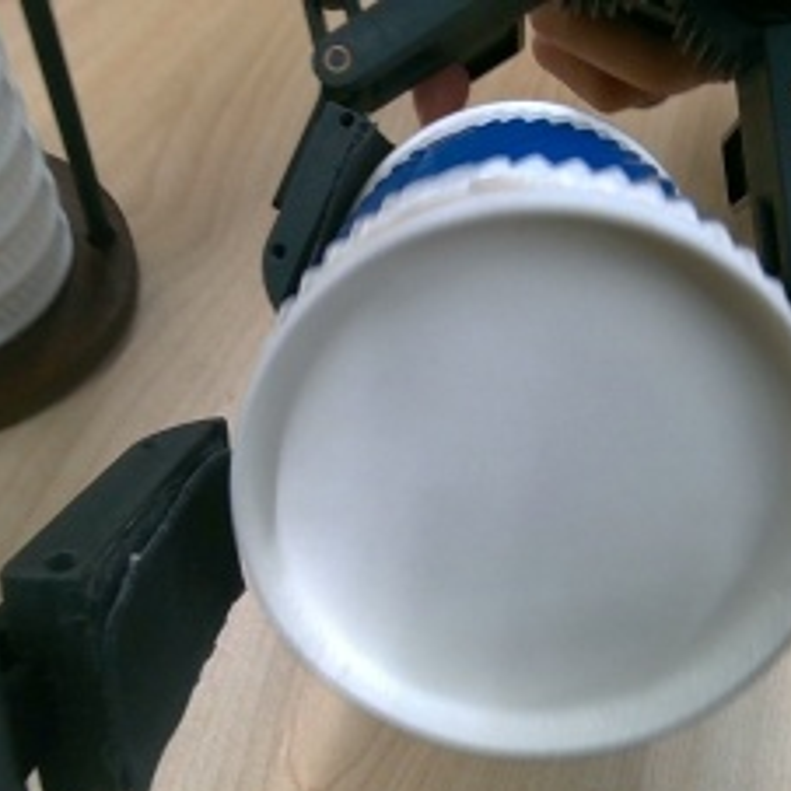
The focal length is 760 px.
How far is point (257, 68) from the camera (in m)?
0.296
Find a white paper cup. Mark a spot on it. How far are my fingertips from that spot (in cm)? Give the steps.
Where the fingertips would meet: at (500, 463), depth ≈ 11.2 cm
White paper cup: at (540, 481), depth ≈ 6.7 cm
Ahead = object depth - fingertip depth = 6.7 - 11.2 = -4.5 cm
Right of the fingertips ≈ -0.1 cm
Down from the fingertips ≈ -0.1 cm
Straight-line distance = √(ahead² + right² + down²) = √((-4.5)² + (-0.1)² + (-0.1)²) = 4.5 cm
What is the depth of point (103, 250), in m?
0.225
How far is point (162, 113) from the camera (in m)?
0.275
